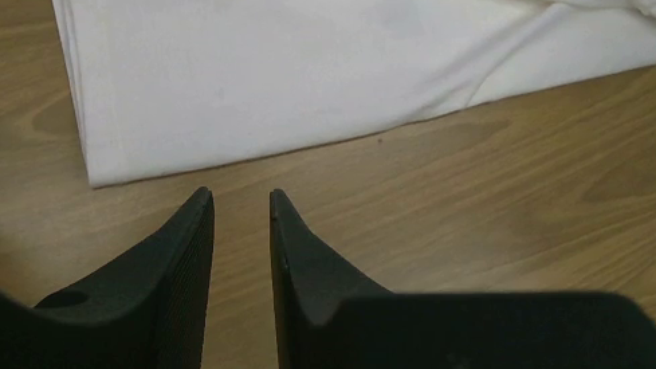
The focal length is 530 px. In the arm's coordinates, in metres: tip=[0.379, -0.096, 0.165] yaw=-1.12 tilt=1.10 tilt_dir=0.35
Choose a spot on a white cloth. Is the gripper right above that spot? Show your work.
White cloth: at (235, 46)
Going straight down, the gripper lands at: (194, 224)
Offset right in the image ≈ 0.021 m
Offset up in the image ≈ 0.102 m
Image right, in the arm's axes = (cos(yaw), sin(yaw)) = (cos(-1.12), sin(-1.12)) = (0.436, -0.900)
Image up, in the arm's axes = (-sin(yaw), cos(yaw)) = (0.900, 0.436)
Move = offset right × image right + offset up × image up = 0.021 × (0.436, -0.900) + 0.102 × (0.900, 0.436) = (0.101, 0.026) m
New position = tip + move = (0.379, -0.096) + (0.101, 0.026) = (0.480, -0.070) m
Distance to move = √(0.101² + 0.026²) = 0.104 m
Lined up (within 0.02 m)? 0.104 ≥ 0.02, so no
